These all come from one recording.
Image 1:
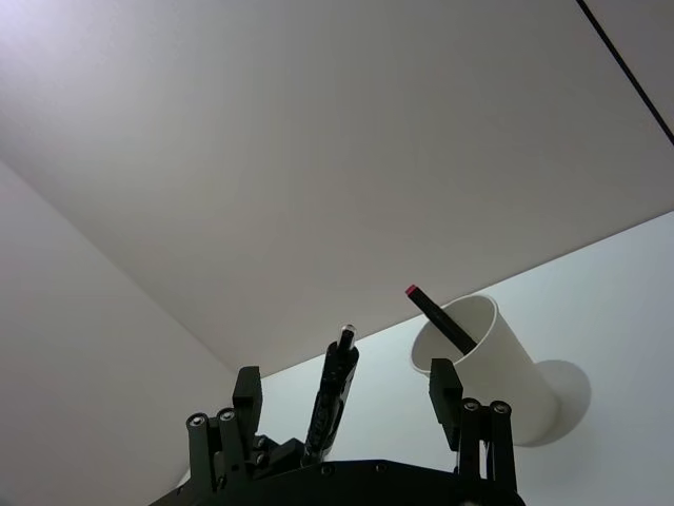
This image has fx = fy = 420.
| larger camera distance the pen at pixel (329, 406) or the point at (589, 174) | the point at (589, 174) |
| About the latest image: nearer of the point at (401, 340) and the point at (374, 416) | the point at (374, 416) |
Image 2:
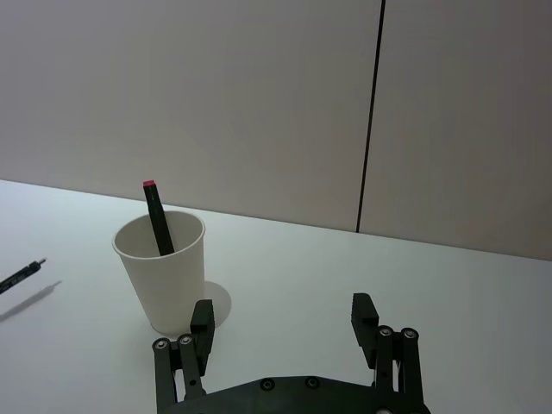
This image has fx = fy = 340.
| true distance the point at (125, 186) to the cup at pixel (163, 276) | 374 mm |
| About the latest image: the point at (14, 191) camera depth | 658 mm |
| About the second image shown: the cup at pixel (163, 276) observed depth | 312 mm |
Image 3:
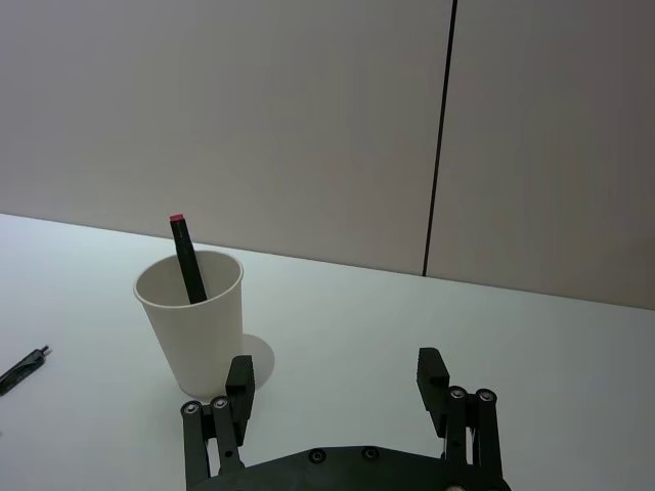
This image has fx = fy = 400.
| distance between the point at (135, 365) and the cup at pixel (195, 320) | 149 mm |
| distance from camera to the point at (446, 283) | 513 mm |
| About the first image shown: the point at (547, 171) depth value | 461 mm |
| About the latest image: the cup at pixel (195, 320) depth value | 306 mm |
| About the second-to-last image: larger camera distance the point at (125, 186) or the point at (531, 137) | the point at (125, 186) |
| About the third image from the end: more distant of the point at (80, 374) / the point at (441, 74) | the point at (80, 374) |
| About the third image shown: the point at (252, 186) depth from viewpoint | 541 mm |
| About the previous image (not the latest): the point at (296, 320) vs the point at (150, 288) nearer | the point at (150, 288) |
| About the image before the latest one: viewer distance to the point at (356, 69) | 417 mm |
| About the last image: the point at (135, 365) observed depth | 404 mm |
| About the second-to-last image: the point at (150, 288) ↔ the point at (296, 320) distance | 163 mm |
